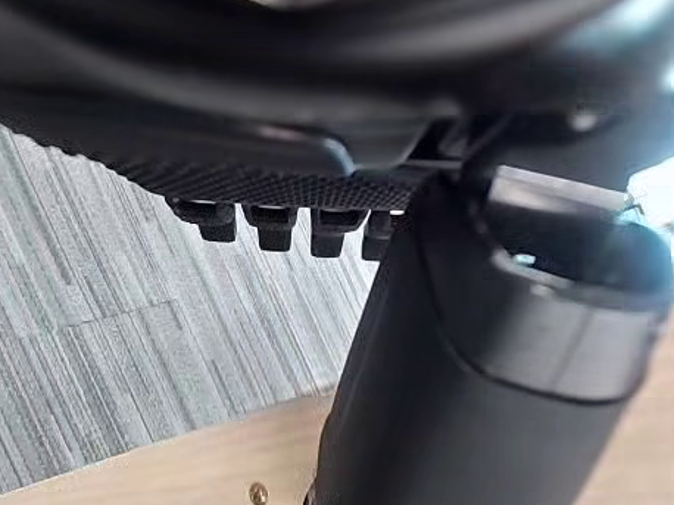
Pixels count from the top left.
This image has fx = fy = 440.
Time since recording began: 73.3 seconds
Does the gap between the lens and the grey striped carpet at (0, 311) exceed 1000 mm? True or false?
False.
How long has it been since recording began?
73.3 seconds
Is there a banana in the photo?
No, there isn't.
Taking 500 mm as the threshold, is the spot at pixel (268, 308) beyond it from the camera? True or false?
True.
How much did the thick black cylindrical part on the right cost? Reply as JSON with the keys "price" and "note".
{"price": null, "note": "The photo can't show what it cost."}
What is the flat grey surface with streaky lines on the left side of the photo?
A carpeted floor
